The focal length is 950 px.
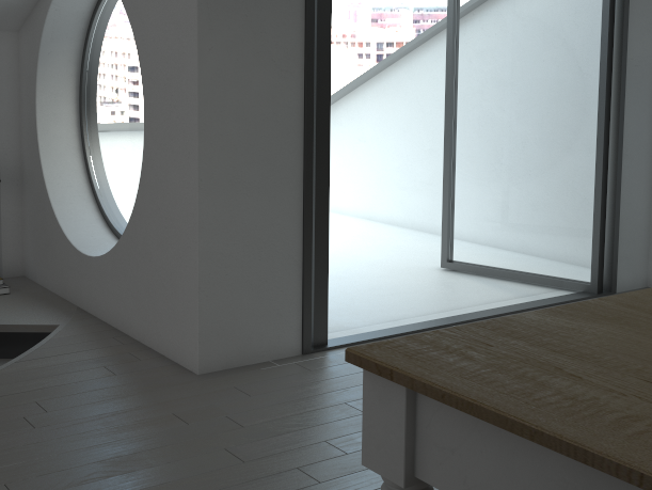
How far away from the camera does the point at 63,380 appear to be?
12.8ft

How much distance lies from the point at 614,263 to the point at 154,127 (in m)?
2.83

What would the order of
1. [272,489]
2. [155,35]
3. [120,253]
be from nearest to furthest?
[272,489] < [155,35] < [120,253]

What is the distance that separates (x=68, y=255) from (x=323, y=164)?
1698 millimetres

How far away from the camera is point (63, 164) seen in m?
5.44

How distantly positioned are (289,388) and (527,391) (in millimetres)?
2487

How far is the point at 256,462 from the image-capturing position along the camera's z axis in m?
3.13

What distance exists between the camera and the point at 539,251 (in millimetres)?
26224

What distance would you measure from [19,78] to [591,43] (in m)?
22.3

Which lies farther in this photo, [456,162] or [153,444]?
[456,162]

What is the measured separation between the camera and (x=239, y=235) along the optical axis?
13.1 feet

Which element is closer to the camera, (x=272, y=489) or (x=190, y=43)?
(x=272, y=489)

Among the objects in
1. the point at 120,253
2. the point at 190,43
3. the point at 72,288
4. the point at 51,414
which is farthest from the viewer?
the point at 72,288

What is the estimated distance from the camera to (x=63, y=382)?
386 cm

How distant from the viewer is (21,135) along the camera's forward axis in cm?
561

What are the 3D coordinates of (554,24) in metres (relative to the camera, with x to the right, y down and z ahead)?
(6.26, -6.05, 25.62)

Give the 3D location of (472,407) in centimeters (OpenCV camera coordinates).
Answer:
(21, 23, 138)

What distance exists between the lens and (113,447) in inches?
127

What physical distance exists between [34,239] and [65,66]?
1034 mm

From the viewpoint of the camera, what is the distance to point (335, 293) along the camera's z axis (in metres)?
5.45

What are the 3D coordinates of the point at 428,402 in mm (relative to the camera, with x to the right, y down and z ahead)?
(162, 249, 1524)

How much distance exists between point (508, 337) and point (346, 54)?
1834 centimetres
